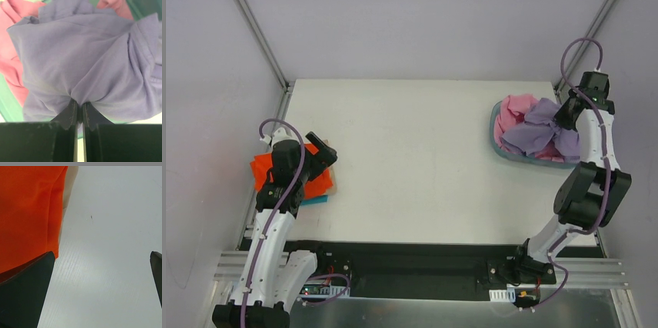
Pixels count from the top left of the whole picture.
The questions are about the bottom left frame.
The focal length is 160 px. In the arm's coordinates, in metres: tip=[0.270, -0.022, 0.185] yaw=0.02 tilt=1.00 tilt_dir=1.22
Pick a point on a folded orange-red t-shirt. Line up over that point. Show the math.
Folded orange-red t-shirt: pixel (10, 196)
Where the gripper would land: (60, 248)
Error right in the image ≈ -0.070 m
Error up in the image ≈ 0.073 m
Image right, in the arm's axes = (cos(yaw), sin(yaw)) = (cos(0.02), sin(0.02)) = (1.000, 0.020)
Image up, in the arm's axes = (-sin(yaw), cos(yaw)) = (-0.020, 1.000)
Move = error right × image right + error up × image up = -0.070 × (1.000, 0.020) + 0.073 × (-0.020, 1.000) = (-0.071, 0.072) m
Target = tip + move = (0.270, -0.022) + (-0.071, 0.072) = (0.199, 0.050) m
Length of the move = √((-0.071)² + 0.072²) = 0.101 m
Lined up before the move (within 0.02 m)? 0.101 ≥ 0.02, so no
